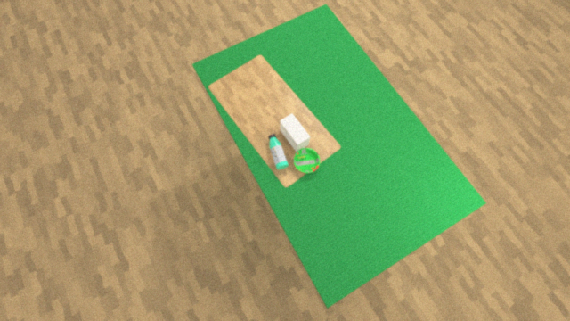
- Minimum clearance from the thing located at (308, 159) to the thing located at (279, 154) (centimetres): 2.2
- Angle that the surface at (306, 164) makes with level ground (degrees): 1
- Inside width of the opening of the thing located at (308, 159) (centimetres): 8.9
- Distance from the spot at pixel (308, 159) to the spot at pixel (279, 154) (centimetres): 11.7
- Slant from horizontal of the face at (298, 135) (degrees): 1
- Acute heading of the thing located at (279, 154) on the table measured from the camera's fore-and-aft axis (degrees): 19
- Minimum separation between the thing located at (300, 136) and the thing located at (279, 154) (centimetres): 3.1
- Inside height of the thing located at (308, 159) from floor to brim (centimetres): 1.9
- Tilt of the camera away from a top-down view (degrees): 19
